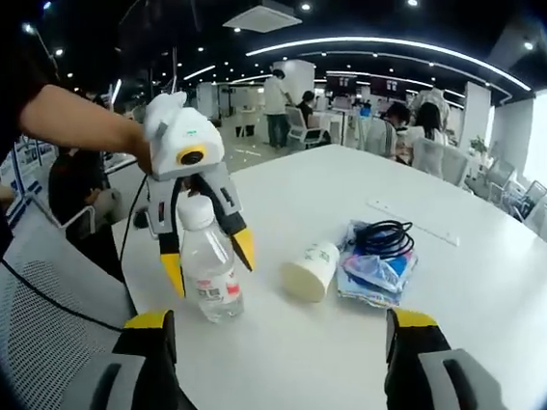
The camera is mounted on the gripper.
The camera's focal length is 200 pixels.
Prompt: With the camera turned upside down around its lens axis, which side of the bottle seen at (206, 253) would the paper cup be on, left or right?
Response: Left.

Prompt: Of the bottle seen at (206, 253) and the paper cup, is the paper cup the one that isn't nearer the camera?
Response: Yes.

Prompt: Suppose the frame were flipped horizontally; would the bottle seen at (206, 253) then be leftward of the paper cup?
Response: No.

